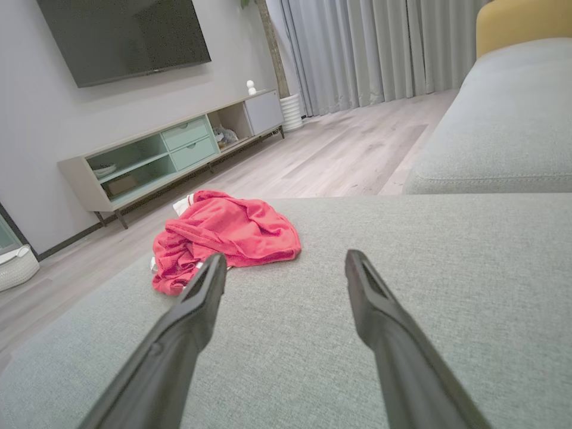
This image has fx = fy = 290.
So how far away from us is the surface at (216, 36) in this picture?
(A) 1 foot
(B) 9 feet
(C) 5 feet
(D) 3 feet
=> (B)
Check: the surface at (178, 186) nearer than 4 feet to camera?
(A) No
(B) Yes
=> (A)
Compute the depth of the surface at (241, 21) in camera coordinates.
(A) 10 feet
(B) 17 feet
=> (A)
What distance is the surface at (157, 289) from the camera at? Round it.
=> 1 foot
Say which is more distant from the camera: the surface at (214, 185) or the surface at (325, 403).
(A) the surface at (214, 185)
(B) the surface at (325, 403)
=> (A)
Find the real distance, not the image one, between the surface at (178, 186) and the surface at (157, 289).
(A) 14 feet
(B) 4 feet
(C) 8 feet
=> (C)
